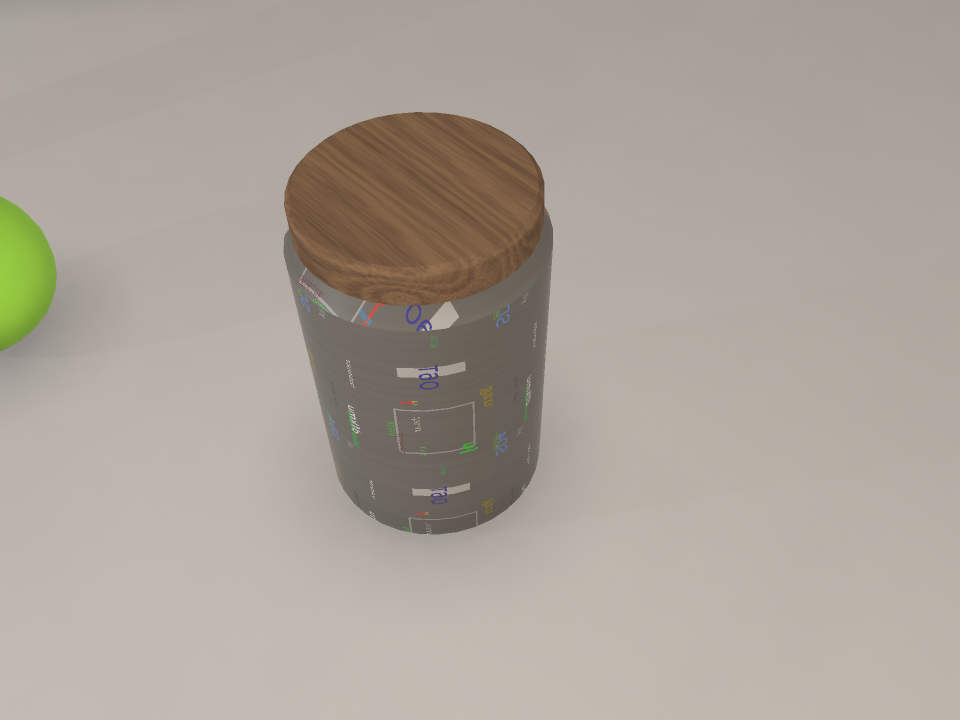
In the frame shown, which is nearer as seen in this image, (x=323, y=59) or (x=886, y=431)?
(x=886, y=431)

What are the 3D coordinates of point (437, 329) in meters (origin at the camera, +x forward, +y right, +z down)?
(0.250, -0.012, -0.009)

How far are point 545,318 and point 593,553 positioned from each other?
0.336ft

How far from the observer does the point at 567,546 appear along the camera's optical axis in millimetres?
339

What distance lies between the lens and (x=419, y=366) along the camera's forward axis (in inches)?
10.30

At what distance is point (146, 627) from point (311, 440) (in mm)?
97

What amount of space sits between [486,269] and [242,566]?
0.166 metres

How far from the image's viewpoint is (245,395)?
1.281ft

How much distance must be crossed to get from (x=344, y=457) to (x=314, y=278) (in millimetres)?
86

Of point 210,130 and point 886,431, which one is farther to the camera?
point 210,130

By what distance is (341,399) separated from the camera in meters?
0.289

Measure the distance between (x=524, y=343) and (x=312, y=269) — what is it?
0.070 metres

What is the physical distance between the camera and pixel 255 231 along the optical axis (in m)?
0.464

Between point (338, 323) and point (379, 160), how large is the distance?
0.177 ft

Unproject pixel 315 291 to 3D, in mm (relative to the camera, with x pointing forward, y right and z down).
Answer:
(258, -49, -20)

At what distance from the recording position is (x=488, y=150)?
0.273 m

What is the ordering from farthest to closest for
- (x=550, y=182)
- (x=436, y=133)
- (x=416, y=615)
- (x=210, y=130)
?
(x=210, y=130) → (x=550, y=182) → (x=416, y=615) → (x=436, y=133)

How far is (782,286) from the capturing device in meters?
0.432

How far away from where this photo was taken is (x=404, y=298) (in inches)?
9.65

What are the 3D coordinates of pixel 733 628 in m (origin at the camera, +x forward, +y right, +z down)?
(0.316, 0.092, 0.097)

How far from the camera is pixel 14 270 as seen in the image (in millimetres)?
374

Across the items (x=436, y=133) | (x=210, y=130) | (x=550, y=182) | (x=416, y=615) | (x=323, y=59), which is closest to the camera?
(x=436, y=133)

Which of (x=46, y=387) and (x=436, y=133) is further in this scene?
(x=46, y=387)
